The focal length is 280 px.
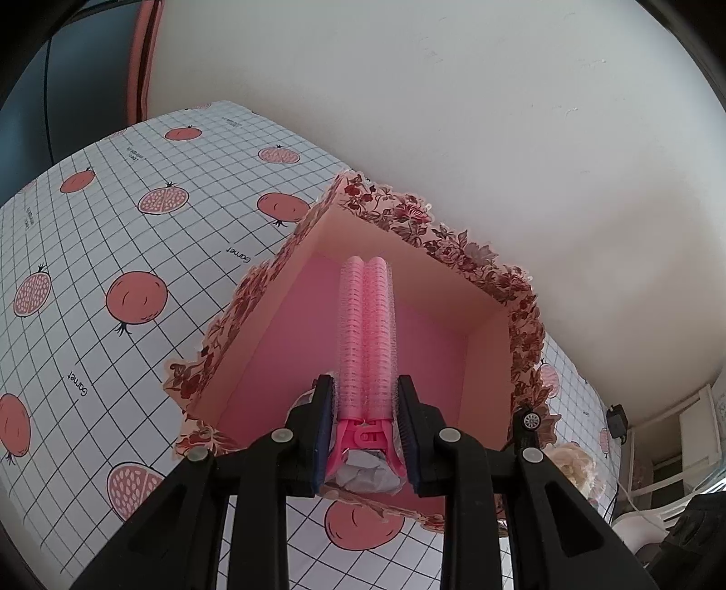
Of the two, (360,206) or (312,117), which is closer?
(360,206)

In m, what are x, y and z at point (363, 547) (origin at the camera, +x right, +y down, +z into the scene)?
(0.002, 0.198, 0.173)

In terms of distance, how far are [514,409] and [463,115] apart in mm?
439

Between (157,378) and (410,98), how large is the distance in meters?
0.540

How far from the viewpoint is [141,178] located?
0.897 feet

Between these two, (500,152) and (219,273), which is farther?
(500,152)

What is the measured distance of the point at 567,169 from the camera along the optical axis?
313 millimetres

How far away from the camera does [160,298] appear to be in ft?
0.709

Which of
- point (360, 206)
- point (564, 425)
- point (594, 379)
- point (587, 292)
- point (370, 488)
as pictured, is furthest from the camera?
point (594, 379)

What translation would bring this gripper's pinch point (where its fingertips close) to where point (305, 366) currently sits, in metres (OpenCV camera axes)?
(-0.050, 0.014, 0.111)

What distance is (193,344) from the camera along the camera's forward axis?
0.211m

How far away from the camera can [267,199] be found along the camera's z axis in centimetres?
33.9

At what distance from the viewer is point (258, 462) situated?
0.065 m

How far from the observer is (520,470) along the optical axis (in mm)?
61

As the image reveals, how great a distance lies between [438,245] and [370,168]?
13.12 inches

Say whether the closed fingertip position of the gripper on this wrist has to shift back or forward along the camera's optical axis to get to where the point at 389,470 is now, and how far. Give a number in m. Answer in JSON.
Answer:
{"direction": "forward", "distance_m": 0.026}

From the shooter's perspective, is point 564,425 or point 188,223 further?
point 564,425

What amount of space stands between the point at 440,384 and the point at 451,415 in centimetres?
3.6

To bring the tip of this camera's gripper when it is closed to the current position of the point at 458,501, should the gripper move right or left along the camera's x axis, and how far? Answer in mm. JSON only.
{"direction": "right", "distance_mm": 23}

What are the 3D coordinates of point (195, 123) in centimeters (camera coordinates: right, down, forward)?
(-33.1, -37.6, 38.7)

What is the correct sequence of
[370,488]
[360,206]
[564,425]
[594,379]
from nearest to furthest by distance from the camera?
[370,488] < [360,206] < [564,425] < [594,379]

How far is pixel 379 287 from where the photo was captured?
0.432 feet

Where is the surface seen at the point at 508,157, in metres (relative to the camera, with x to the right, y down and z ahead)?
(0.242, -0.255, 0.362)

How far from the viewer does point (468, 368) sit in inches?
12.14

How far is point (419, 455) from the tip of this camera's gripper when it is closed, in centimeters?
6.0

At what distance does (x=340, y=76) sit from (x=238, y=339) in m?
0.540

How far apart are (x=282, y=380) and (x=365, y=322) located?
137 mm
